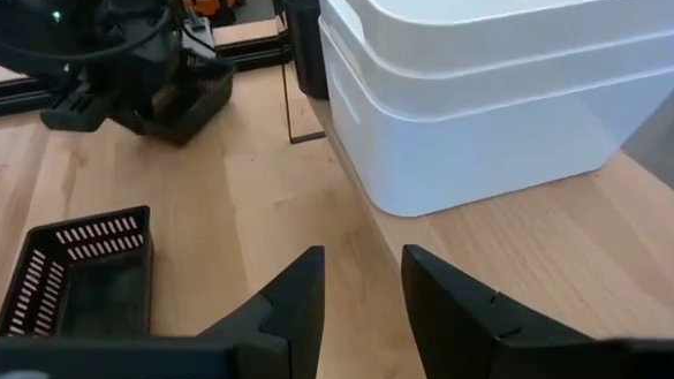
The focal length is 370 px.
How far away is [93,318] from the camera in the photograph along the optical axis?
1.098 ft

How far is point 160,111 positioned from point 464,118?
0.458 m

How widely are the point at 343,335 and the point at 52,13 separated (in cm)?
34.9

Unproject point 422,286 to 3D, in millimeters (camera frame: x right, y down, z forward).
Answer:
(20, 23, 87)

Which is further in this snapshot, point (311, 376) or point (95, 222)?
point (95, 222)

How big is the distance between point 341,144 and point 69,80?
256mm

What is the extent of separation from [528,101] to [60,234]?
15.84 inches

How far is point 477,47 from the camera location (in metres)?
0.152

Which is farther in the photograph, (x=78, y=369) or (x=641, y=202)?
(x=641, y=202)

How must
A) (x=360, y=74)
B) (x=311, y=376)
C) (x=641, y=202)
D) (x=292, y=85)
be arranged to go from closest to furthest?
(x=311, y=376) → (x=360, y=74) → (x=641, y=202) → (x=292, y=85)

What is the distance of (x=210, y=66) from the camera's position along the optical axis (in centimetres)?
58.7

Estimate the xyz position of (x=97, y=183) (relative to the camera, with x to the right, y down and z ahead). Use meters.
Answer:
(-0.296, -0.007, 0.448)

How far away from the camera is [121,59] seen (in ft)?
1.156

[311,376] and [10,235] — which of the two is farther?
[10,235]

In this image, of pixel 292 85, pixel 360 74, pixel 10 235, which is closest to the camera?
pixel 360 74

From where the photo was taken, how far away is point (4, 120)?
21.08 inches

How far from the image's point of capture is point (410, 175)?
199mm

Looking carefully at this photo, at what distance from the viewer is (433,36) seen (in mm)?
144

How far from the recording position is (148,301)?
0.326 m

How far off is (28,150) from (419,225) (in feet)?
1.787

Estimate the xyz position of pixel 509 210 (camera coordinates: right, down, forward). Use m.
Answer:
(0.108, 0.013, 0.237)

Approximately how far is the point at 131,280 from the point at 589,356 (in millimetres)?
402

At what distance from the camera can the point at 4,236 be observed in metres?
0.396
